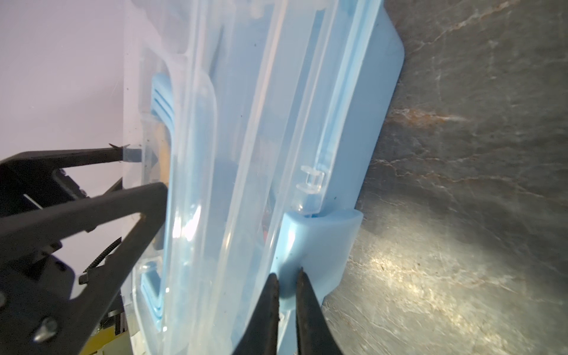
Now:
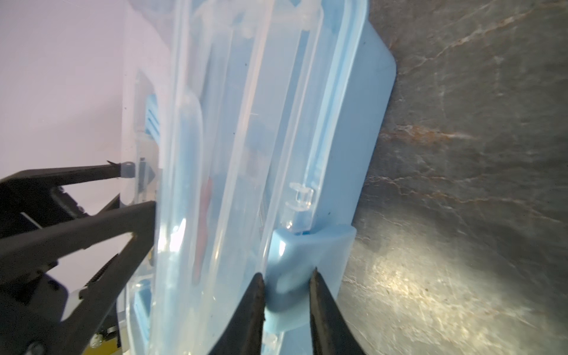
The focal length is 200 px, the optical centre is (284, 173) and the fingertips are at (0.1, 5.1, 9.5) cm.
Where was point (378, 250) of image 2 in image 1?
[374, 229]
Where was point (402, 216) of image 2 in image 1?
[397, 197]
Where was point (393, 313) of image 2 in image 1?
[386, 287]
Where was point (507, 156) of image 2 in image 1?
[497, 137]
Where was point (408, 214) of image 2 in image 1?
[404, 195]
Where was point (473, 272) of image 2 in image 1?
[462, 246]
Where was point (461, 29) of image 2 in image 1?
[459, 14]
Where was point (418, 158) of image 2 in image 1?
[414, 140]
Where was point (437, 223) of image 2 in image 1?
[430, 202]
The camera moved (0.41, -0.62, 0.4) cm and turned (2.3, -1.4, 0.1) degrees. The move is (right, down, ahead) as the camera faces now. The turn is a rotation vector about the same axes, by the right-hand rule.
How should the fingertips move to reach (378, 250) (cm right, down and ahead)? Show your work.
Same point in image 1: (374, 229)
Lens distortion: small, but non-square pixels can throw off triangulation
Depth by eye ≈ 14.1 cm
Right of the camera ≈ 6.7 cm
Down from the camera ≈ 5.1 cm
Offset = (right, down, depth) - fingertips = (6.7, 5.1, 14.1) - (0.1, 5.1, 9.5) = (6.6, 0.0, 4.6) cm
Would the fingertips close on that exact spot? no
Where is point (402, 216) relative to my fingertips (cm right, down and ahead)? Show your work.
Same point in image 1: (397, 197)
Lens distortion: small
With the camera's turn undone = (397, 197) rotated by (-2.3, 1.4, -0.1) degrees = (404, 205)
Shift in y = 205 - 216 = -11 px
Pixels from centre = 205 - 173 = 32 px
Depth = (focal length * move down - pixels from centre * move ahead) / shift = (200 * (-0.62) - 32 * 0.4) / (-11) = (-124 - 12.8) / (-11) = -136.8 / (-11) = 12.4 cm
Right of the camera ≈ 7.3 cm
Down from the camera ≈ 2.5 cm
Offset = (right, down, depth) - fingertips = (7.3, 2.5, 12.4) - (0.1, 5.1, 9.5) = (7.2, -2.6, 2.9) cm
Would the fingertips close on that exact spot? no
